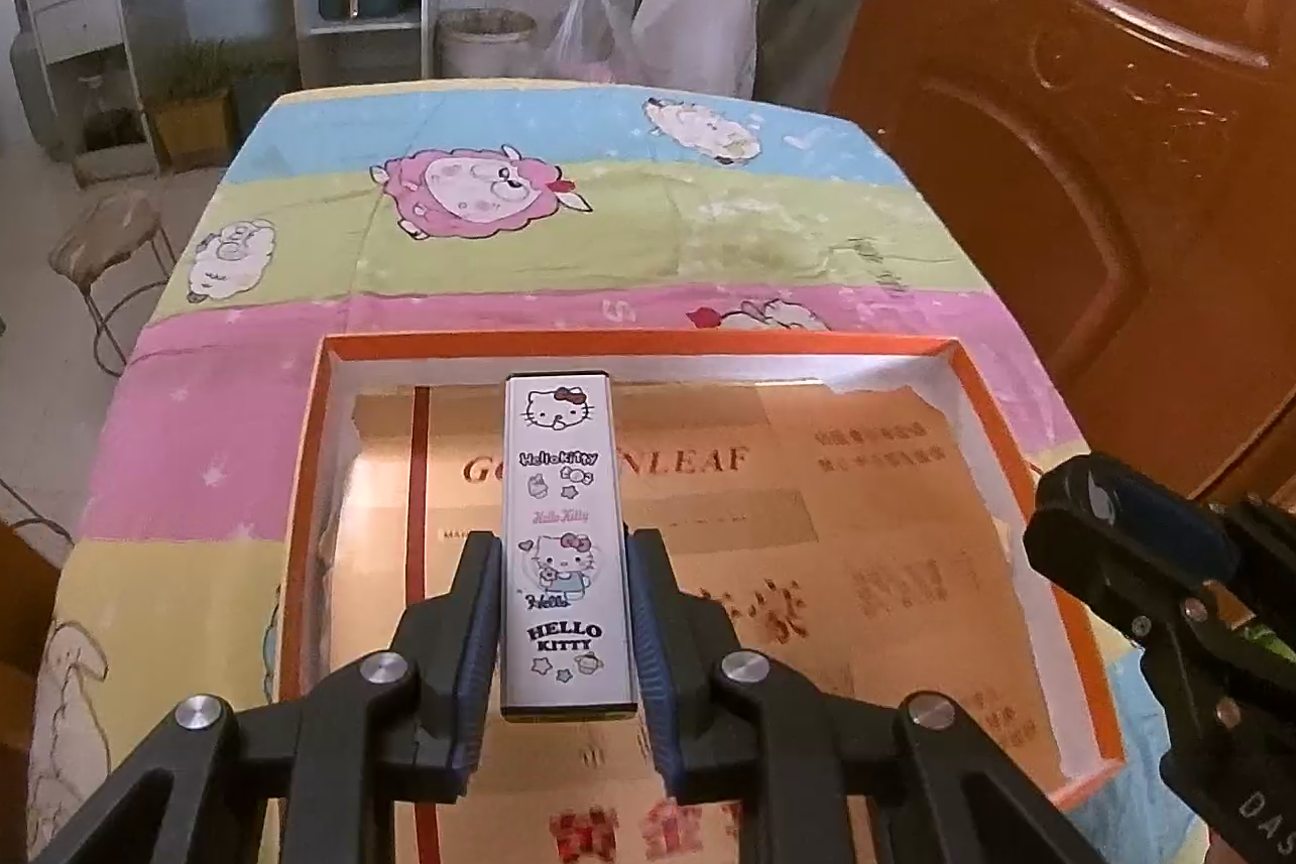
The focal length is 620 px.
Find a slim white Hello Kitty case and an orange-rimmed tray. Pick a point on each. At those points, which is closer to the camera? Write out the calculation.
Slim white Hello Kitty case: pixel (569, 542), depth ~ 11.8 cm
Orange-rimmed tray: pixel (957, 358), depth ~ 27.0 cm
Depths: 11.8 < 27.0
Answer: slim white Hello Kitty case
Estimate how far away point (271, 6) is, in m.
1.36
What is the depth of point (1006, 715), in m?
0.18
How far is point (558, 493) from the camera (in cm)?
12.5
